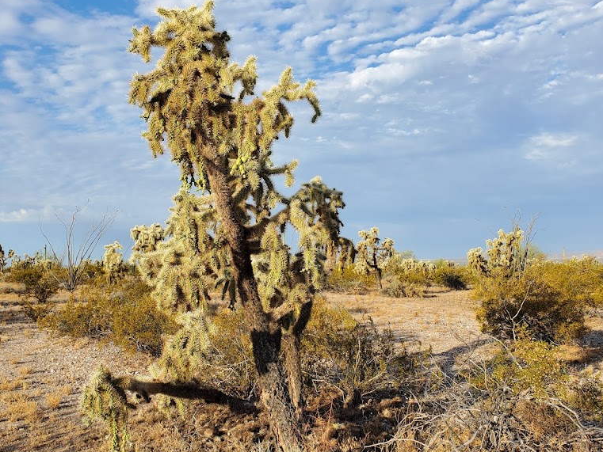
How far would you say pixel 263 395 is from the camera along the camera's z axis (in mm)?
5128

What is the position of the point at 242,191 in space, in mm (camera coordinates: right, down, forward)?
(-620, -365, 4931)

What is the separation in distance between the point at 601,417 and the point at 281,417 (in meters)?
3.66

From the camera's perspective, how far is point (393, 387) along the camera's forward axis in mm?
7578

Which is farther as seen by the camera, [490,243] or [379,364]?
[490,243]

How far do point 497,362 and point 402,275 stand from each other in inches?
766

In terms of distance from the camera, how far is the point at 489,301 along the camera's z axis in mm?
11860

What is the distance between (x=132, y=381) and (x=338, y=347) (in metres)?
4.24

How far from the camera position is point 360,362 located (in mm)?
7555

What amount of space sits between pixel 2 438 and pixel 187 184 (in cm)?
451

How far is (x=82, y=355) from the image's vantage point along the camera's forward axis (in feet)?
37.6

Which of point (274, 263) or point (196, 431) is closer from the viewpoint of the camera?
point (274, 263)

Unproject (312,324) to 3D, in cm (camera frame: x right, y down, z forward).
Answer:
(19, 174, 849)

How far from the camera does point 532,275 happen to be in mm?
12191

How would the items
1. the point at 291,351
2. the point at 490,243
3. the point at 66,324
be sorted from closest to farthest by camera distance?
the point at 291,351, the point at 66,324, the point at 490,243

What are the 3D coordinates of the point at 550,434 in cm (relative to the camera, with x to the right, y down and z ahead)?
(265, 223, 519)

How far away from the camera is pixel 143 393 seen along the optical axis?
4360 millimetres

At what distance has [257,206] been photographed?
527 cm

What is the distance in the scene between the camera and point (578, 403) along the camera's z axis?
568 cm

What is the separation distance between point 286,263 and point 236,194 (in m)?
0.89

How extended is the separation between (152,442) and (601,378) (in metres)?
7.93

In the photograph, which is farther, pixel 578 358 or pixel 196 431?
pixel 578 358

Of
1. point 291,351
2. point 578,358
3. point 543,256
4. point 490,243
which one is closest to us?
point 291,351
